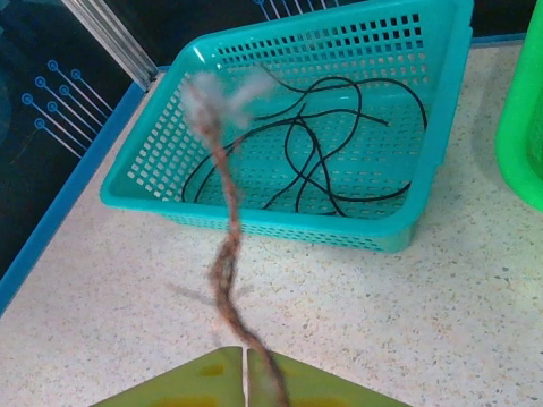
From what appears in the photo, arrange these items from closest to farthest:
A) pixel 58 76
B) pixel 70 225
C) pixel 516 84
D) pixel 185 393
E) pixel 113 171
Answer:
1. pixel 185 393
2. pixel 516 84
3. pixel 113 171
4. pixel 70 225
5. pixel 58 76

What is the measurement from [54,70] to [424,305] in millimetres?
670

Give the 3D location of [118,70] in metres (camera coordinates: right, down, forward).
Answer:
(-0.288, -0.250, 0.817)

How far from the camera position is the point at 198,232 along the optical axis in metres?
0.531

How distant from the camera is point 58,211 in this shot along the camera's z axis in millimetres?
721

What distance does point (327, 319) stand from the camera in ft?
1.318

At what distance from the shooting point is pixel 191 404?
2.79 inches

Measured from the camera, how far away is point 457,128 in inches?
17.84

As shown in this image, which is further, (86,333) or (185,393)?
(86,333)

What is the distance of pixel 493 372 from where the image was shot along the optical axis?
0.325 m

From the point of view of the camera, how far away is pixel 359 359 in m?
0.370

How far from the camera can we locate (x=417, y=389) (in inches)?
13.36

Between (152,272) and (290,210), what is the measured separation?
187mm

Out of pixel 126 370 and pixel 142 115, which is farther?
pixel 142 115

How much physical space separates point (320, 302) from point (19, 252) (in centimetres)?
54.5

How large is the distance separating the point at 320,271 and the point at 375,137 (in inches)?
6.38

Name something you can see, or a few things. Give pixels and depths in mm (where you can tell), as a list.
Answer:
- twisted strand (227, 260)
- teal basket (283, 227): 346 mm

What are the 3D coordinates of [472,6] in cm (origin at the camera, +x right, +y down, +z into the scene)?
(16.9, -16.7, 38.6)
